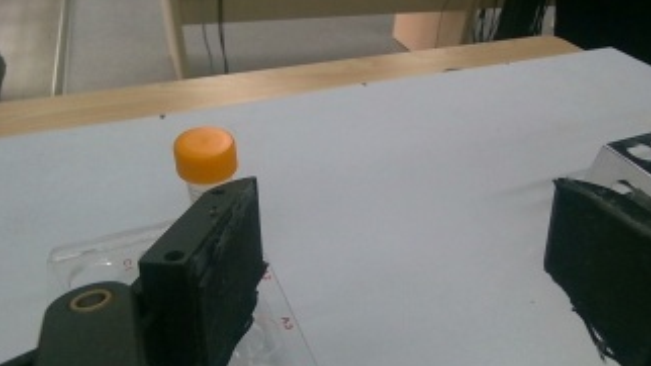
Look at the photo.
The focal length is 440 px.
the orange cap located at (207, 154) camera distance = 14.7 centimetres
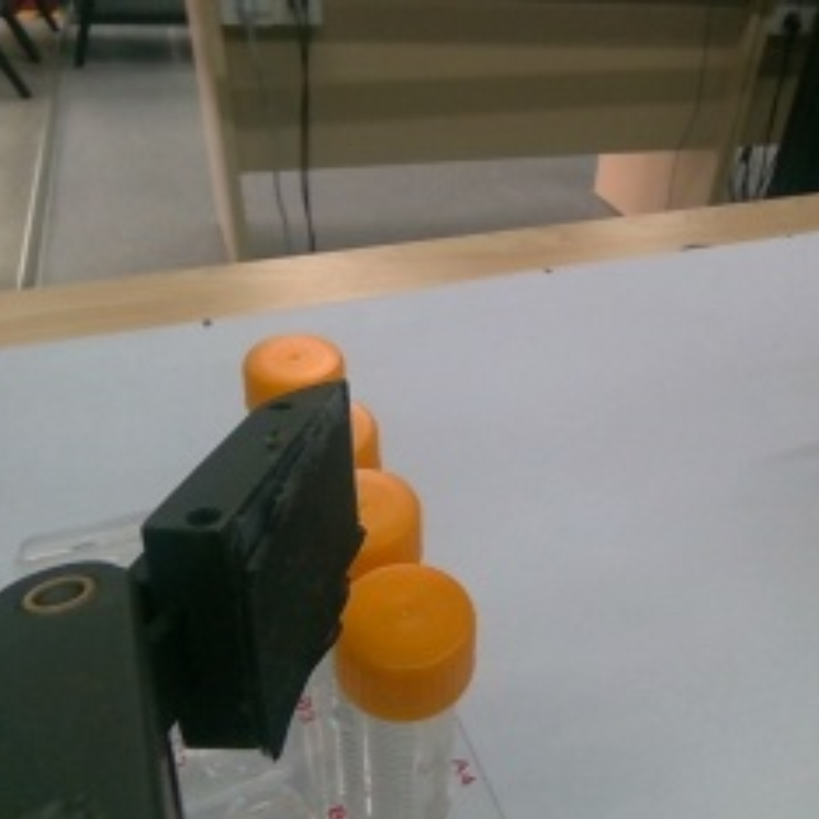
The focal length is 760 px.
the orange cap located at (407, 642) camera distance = 10.6 centimetres
